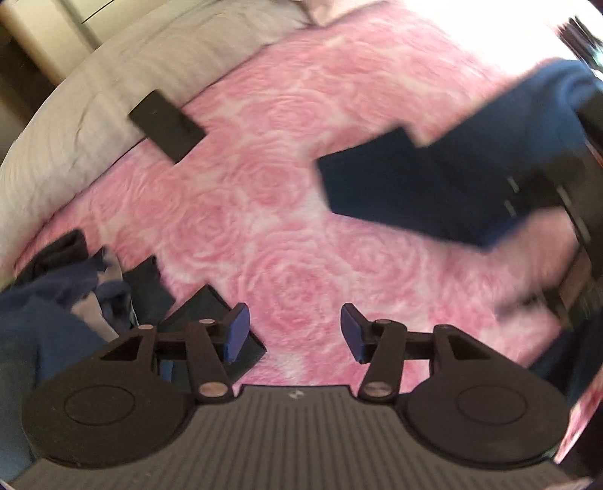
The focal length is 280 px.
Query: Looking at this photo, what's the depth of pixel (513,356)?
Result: 21.7cm
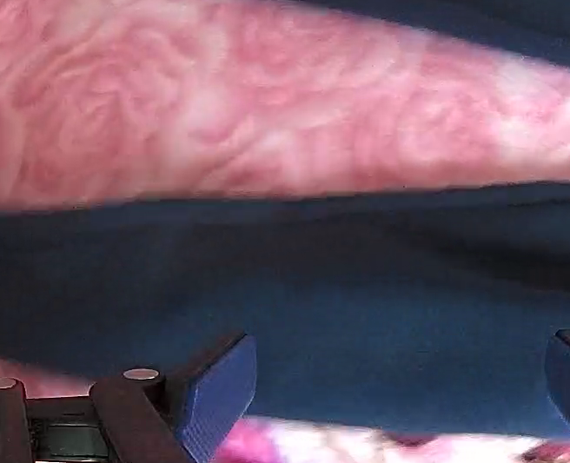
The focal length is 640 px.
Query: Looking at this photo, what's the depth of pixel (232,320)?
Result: 27.0cm
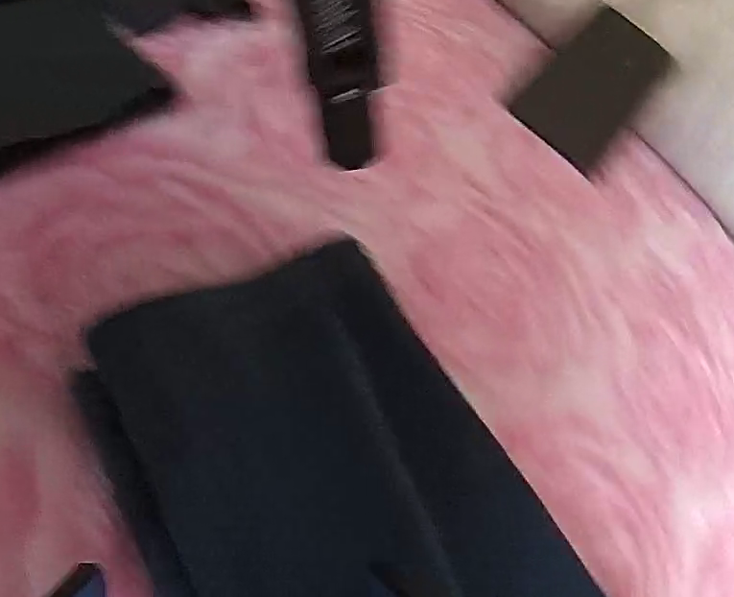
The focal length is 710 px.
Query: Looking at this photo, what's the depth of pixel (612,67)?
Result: 43.1cm
